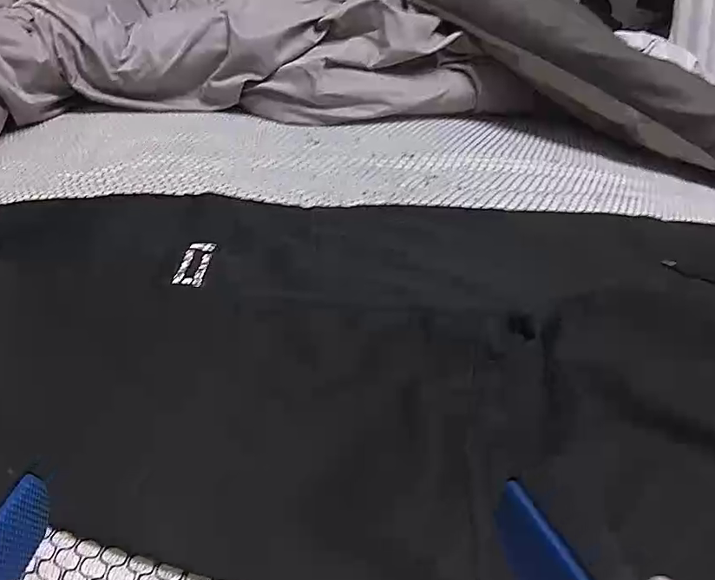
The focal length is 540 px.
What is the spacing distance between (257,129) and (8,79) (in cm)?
37.0

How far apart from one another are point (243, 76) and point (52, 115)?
11.96 inches

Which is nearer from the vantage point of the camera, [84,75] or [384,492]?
[384,492]

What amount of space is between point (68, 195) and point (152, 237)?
0.168m

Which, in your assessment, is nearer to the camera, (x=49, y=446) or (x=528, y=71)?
(x=49, y=446)

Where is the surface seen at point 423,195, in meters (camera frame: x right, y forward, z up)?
(0.067, 0.533, 0.095)

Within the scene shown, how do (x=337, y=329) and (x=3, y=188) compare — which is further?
(x=3, y=188)

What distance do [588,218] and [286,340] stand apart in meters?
0.370

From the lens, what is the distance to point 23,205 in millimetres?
400

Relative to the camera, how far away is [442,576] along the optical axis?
0.171 metres

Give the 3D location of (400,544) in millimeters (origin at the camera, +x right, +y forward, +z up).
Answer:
(18, 181, -92)

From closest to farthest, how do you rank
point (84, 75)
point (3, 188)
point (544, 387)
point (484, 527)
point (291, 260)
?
point (484, 527) → point (544, 387) → point (291, 260) → point (3, 188) → point (84, 75)

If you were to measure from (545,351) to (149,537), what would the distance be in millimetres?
200

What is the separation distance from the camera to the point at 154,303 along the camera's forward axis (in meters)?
0.300

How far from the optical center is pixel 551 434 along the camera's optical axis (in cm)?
22.4

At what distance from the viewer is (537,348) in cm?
26.0

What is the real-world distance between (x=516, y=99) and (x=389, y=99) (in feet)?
0.781

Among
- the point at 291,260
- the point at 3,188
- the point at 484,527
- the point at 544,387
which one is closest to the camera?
the point at 484,527

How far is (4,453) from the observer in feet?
0.622

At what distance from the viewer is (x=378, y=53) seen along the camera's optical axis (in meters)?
0.719

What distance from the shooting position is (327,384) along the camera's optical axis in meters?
0.252

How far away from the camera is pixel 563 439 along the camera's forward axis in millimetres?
221

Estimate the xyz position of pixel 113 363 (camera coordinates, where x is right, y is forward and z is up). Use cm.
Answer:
(-12.1, 24.6, -3.6)
